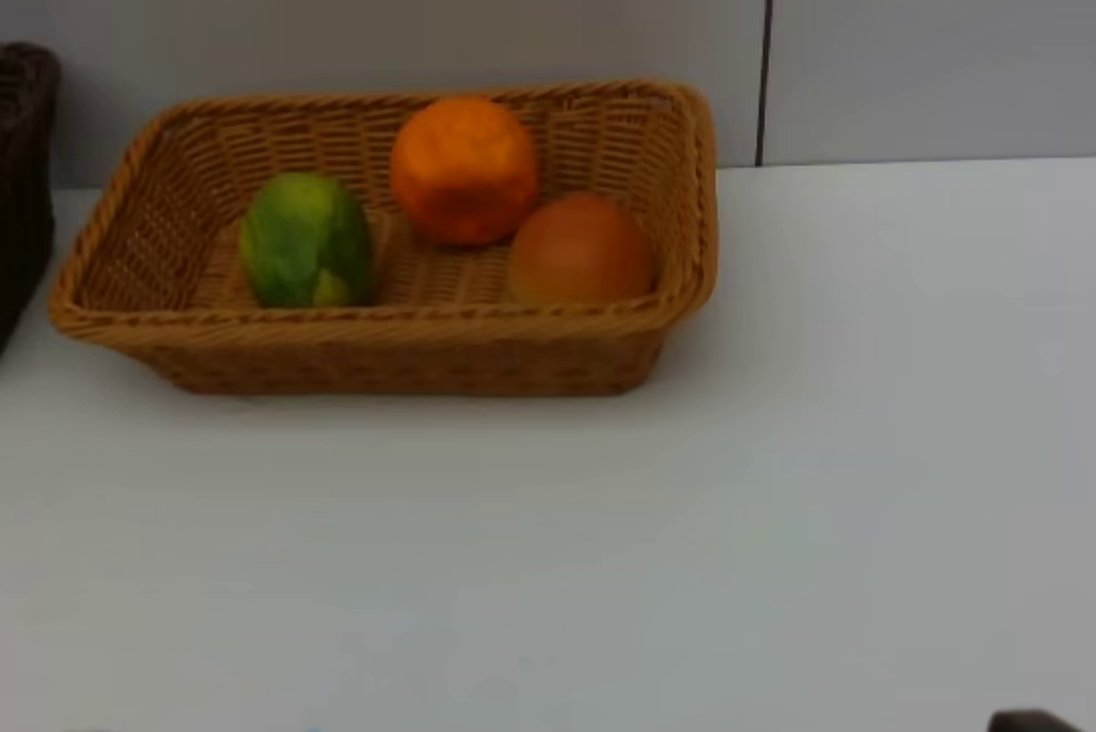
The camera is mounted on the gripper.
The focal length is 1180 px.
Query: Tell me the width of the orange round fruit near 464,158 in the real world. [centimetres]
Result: 7.0 centimetres.
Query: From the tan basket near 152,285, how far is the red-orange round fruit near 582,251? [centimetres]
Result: 21.1 centimetres.
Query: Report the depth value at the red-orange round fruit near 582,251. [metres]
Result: 0.529 metres.
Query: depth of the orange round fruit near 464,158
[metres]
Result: 0.567 metres.
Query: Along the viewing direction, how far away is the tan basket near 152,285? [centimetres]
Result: 57.8 centimetres.
